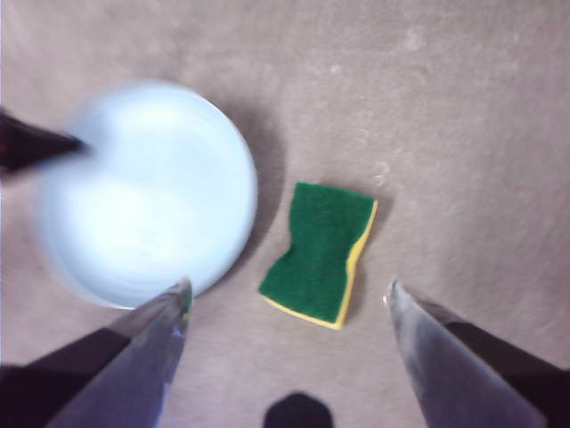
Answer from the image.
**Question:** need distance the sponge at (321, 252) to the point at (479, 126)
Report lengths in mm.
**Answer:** 167mm

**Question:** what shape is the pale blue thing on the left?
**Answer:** Round, like a disc

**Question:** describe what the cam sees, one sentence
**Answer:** A green and yellow sponge lies on a grey-brown surface beside a pale blue round dish, with a dark pointed object at the left edge and gripper fingers at the bottom.

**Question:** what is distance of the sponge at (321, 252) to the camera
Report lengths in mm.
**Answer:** 305mm

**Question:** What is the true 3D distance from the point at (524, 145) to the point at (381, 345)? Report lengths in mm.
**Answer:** 188mm

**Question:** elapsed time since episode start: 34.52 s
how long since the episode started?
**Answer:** It has been 34.52 s since the episode started.

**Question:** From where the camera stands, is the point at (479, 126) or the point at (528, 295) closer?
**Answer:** The point at (528, 295)

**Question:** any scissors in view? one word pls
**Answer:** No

